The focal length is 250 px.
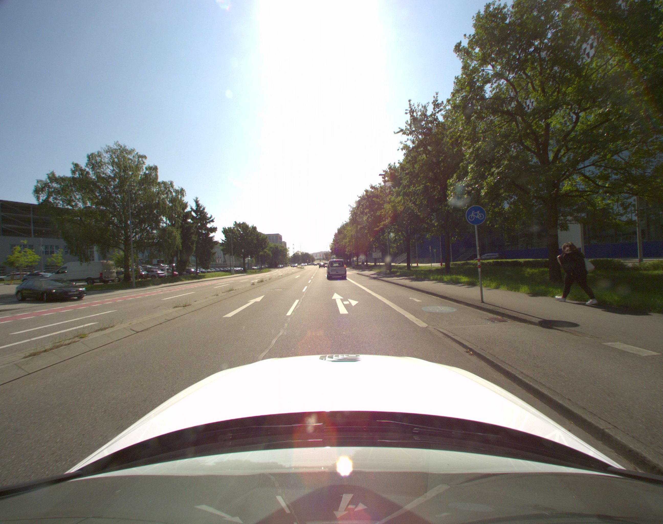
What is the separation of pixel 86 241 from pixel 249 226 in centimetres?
4649

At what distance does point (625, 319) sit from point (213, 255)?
4870cm

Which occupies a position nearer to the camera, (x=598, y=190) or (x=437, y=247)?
(x=598, y=190)

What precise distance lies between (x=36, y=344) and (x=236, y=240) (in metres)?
64.2

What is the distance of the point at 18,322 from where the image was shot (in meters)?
8.52

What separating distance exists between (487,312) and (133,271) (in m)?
35.8

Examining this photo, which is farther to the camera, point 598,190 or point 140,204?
point 140,204

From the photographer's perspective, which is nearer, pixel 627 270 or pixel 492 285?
pixel 492 285

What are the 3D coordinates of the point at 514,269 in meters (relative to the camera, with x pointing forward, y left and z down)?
(19.79, -14.21, 0.73)

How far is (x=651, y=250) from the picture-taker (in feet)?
79.2

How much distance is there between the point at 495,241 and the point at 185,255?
52.1m

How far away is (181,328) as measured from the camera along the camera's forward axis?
6.02 metres

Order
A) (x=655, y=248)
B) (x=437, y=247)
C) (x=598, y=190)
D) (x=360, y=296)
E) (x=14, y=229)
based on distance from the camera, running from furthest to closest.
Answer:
(x=14, y=229) > (x=437, y=247) > (x=655, y=248) > (x=598, y=190) > (x=360, y=296)

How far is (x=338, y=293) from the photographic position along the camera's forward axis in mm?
11793

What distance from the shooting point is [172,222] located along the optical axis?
31118 mm

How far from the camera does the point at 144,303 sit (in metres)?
11.7

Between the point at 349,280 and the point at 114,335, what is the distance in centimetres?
1599

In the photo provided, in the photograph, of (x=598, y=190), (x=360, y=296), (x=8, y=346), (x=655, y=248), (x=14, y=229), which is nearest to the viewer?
(x=8, y=346)

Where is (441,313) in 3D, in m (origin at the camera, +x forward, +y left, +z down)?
(6.82, -2.88, 1.44)

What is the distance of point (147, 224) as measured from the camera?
26.2 m

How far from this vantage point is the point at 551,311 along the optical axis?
19.4 ft

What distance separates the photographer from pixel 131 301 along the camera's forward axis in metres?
12.7

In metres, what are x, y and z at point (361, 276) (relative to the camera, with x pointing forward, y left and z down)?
(25.66, -2.66, 1.62)
